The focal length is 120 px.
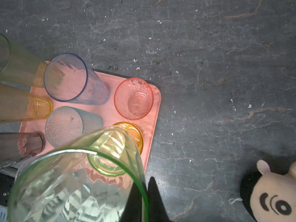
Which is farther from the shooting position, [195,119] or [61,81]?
[195,119]

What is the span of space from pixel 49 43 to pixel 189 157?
0.523 metres

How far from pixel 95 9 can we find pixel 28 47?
0.241 m

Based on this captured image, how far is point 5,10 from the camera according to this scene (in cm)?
40.2

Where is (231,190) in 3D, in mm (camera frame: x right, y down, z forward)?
(211, 190, 320)

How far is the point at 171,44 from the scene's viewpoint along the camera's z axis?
357 mm

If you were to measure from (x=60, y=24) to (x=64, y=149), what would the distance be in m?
0.469

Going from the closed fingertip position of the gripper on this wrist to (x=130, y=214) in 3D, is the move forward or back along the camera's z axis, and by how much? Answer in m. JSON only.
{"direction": "back", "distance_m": 0.034}

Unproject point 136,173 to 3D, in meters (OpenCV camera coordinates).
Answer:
(-0.008, 0.038, 0.080)

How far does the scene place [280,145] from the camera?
32.2 cm

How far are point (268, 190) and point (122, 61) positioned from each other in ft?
1.429

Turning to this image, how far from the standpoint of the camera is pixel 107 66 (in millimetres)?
364

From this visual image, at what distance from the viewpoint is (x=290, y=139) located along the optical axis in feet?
1.054

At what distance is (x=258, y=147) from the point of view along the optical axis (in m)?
0.324

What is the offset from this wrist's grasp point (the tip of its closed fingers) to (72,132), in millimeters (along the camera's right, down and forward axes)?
(-140, -13, 139)

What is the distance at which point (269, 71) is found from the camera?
33.6 centimetres

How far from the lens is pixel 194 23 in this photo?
0.358 metres

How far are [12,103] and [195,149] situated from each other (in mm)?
429

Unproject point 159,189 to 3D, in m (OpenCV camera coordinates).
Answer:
(0.031, 0.195, 0.330)

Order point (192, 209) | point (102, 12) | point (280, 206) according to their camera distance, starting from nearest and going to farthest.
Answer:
1. point (280, 206)
2. point (192, 209)
3. point (102, 12)

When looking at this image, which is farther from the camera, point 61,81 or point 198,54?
point 198,54

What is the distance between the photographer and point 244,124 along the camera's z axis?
0.330 meters

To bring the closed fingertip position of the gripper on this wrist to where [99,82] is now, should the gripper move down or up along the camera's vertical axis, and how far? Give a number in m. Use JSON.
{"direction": "up", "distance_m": 0.108}

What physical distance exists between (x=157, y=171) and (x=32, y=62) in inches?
15.20

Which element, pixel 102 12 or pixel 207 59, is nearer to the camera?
pixel 207 59

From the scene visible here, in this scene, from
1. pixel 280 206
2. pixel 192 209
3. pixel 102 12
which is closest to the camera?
pixel 280 206

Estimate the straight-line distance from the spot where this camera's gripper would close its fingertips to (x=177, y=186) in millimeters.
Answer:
283
